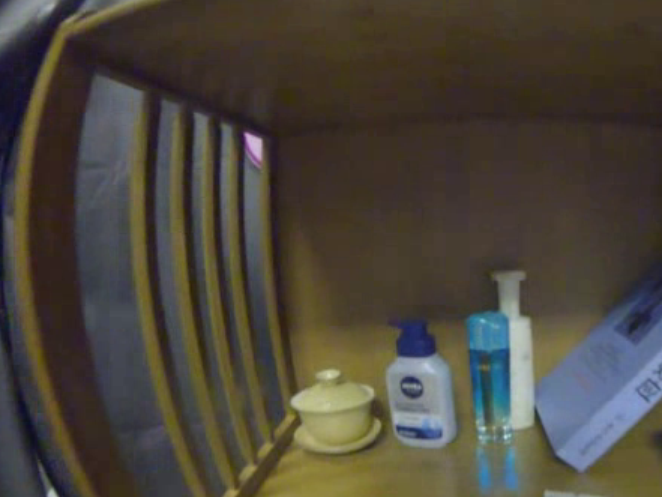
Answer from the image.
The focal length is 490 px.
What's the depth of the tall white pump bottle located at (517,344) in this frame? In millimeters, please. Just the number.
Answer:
447
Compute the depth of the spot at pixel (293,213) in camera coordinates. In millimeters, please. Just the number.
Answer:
563
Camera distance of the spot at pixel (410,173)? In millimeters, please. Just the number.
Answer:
530
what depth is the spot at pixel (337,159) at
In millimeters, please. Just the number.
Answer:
551
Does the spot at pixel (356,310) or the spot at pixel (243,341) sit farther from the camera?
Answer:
spot at pixel (356,310)
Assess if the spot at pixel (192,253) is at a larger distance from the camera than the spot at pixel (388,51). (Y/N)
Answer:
Y
